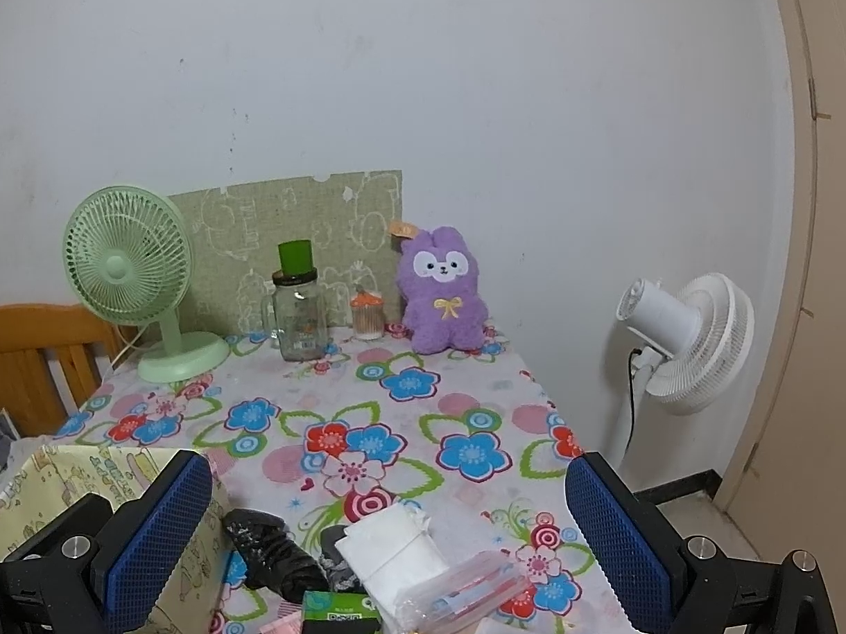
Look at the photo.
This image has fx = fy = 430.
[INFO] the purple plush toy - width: 12.1cm
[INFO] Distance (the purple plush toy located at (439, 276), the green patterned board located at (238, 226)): 37.3cm
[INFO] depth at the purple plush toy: 67.8cm
